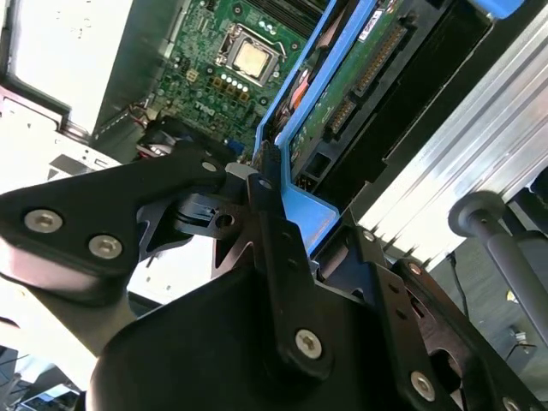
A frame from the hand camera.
How much distance separates the camera from point (x=536, y=193)?
Options: 134.9 cm | 21.6 cm | 73.2 cm | 39.7 cm
Answer: 73.2 cm
Checking: how far is point (x=471, y=75) from my camera right now?
Options: 25.6 cm | 13.7 cm
Answer: 25.6 cm
depth of point (x=515, y=80)
Options: 164.2 cm | 42.0 cm | 83.0 cm
Answer: 42.0 cm
